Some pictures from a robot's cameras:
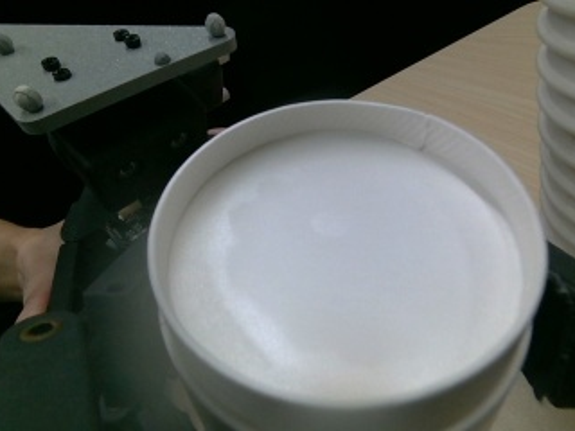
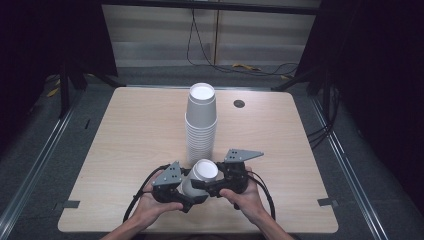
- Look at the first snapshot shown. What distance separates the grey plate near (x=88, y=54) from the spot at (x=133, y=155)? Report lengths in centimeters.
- 3.5 cm.
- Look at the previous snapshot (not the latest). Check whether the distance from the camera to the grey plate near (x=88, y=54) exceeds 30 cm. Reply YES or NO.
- NO.
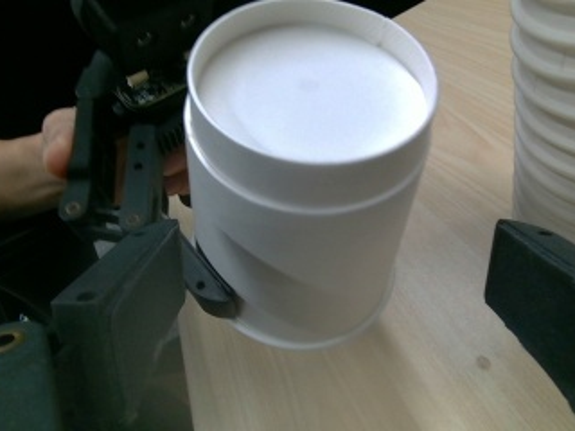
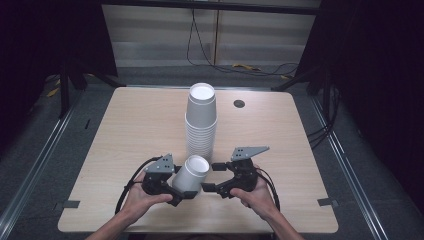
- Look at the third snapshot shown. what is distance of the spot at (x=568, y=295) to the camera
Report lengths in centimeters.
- 8.2 cm.
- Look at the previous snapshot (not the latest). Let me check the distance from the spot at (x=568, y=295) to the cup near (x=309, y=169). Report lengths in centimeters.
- 6.4 cm.
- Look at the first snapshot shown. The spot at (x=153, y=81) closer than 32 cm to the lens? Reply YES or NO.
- YES.
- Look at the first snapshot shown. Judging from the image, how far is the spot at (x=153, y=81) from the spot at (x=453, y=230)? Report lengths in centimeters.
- 10.6 cm.
